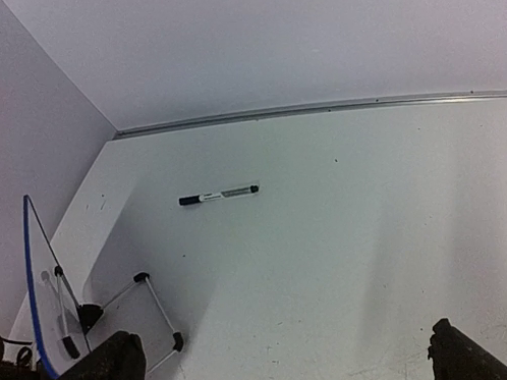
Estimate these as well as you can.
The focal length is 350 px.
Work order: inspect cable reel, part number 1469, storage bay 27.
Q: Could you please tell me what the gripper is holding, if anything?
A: Nothing.
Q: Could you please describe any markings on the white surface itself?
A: Small dark specks and scuffs.
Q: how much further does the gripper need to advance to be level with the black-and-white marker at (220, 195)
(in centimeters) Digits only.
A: 39.9
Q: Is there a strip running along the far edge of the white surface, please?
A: Yes, there is.
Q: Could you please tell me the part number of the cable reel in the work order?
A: The part number of the cable reel is 1469.
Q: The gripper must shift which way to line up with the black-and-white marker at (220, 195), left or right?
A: left
